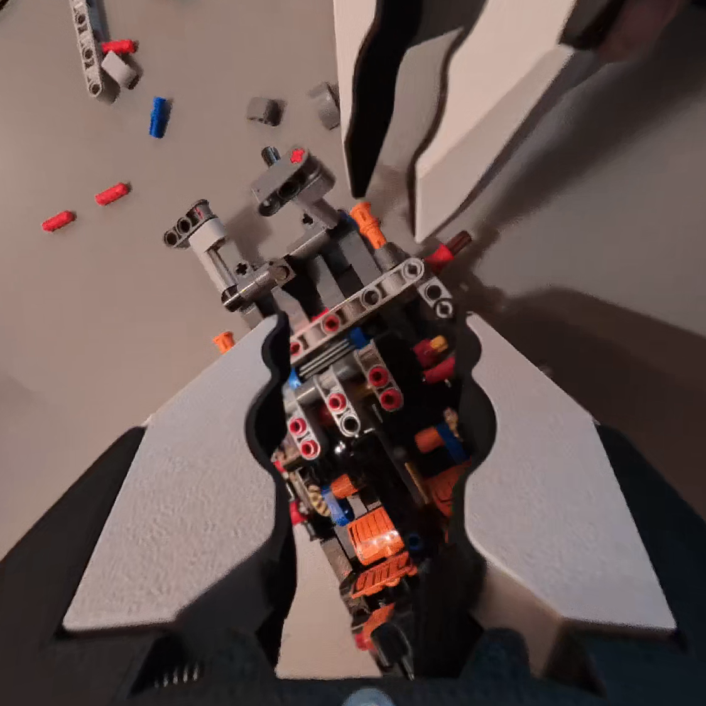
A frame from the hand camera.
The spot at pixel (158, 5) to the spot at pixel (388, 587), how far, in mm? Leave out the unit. 251
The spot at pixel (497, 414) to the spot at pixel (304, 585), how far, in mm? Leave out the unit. 140
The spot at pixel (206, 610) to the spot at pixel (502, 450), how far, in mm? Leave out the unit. 51
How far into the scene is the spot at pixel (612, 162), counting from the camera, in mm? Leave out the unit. 165
